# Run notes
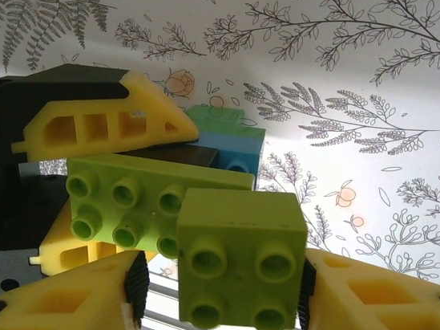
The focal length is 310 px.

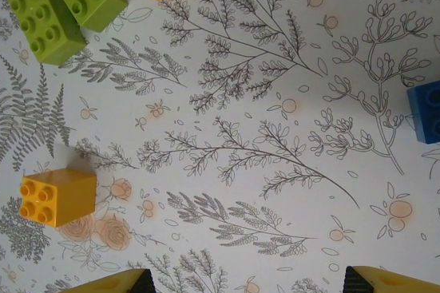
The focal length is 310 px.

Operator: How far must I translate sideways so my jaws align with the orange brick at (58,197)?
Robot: Roughly 13.1 cm to the left.
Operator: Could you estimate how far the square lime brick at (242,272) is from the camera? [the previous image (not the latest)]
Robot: Somewhere near 7.9 cm.
